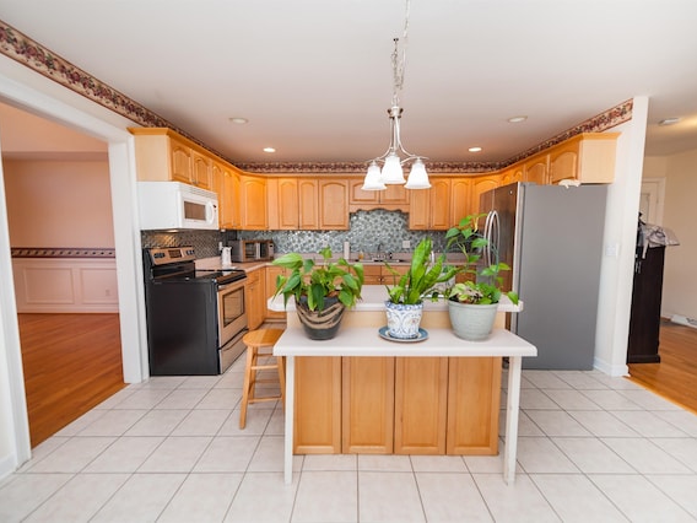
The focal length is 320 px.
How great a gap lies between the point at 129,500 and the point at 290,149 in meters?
3.72

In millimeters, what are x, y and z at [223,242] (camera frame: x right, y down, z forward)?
(-1832, -283, 4771)

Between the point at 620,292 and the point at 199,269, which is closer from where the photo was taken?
the point at 620,292

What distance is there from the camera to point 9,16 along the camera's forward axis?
1.70 metres

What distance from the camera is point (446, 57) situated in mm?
2045

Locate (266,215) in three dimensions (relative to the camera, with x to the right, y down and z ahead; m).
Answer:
(-1.25, -0.71, 4.95)

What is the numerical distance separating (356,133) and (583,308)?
286cm

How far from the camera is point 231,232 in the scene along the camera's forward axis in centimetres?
503

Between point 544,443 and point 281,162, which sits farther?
point 281,162

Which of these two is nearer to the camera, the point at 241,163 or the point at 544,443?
the point at 544,443

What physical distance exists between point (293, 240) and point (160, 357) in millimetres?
2760

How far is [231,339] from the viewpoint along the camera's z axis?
3.25m

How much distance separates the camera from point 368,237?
5212 millimetres

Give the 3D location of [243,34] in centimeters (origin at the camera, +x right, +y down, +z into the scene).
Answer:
(-60, -129, 185)

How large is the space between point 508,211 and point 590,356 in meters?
1.57

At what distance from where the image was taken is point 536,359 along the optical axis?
3.05 metres

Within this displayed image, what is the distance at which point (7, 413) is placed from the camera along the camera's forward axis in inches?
69.5

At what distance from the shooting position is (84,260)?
500 centimetres

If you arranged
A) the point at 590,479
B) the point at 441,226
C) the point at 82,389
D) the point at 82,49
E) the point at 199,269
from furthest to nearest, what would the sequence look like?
the point at 441,226, the point at 199,269, the point at 82,389, the point at 82,49, the point at 590,479

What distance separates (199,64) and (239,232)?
10.6 feet

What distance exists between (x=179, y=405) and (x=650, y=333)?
174 inches

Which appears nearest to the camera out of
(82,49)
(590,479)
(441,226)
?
(590,479)

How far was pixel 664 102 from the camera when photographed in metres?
2.78
